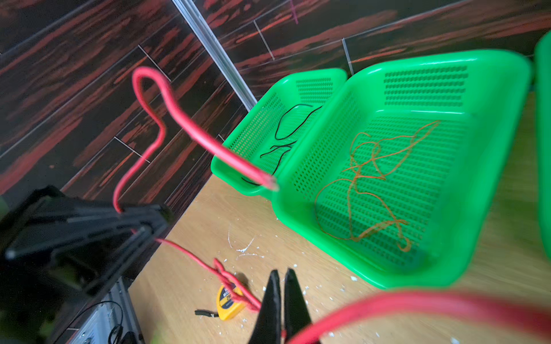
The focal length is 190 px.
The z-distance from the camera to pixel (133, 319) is 47.1 cm.
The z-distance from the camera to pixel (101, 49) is 50.3 cm.
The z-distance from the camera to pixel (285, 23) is 48.7 cm.
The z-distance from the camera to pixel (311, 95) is 58.1 cm.
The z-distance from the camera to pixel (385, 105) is 43.9 cm.
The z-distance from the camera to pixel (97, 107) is 51.3 cm.
